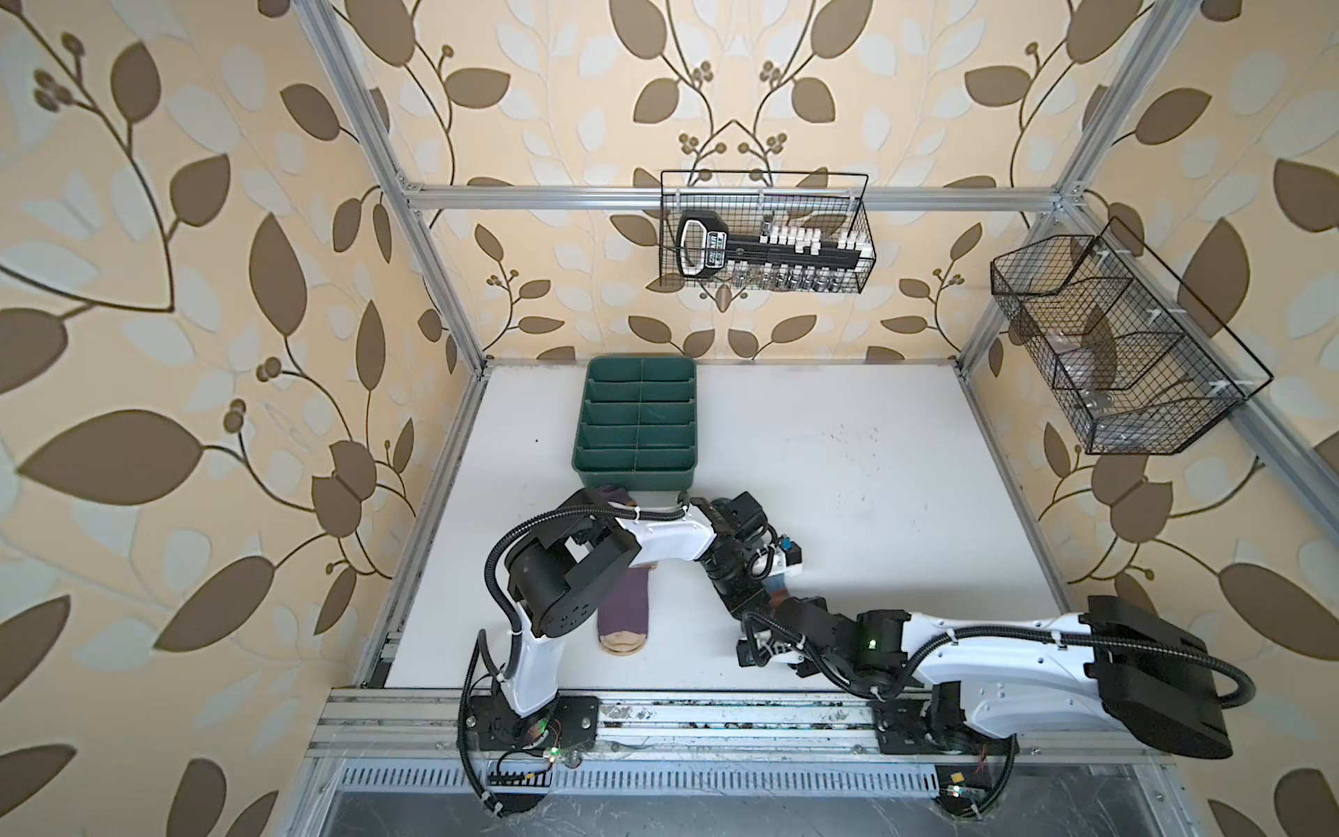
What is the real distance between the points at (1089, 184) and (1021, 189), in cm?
10.1
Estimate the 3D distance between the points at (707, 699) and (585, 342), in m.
0.793
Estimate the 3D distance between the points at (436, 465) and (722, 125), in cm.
87.5
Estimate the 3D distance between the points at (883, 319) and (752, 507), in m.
0.637
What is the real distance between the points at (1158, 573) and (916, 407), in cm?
50.4
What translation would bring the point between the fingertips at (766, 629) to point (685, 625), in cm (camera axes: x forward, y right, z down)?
0.7, -13.2, -0.4
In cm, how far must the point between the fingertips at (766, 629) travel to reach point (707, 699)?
13.9
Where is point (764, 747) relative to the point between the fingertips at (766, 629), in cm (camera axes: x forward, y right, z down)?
-9.1, -1.7, 13.2
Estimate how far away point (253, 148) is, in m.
0.646
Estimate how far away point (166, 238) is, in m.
0.538
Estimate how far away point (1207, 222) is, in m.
0.685
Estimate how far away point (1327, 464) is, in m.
0.550
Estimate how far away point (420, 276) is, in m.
1.049
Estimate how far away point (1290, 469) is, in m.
0.558
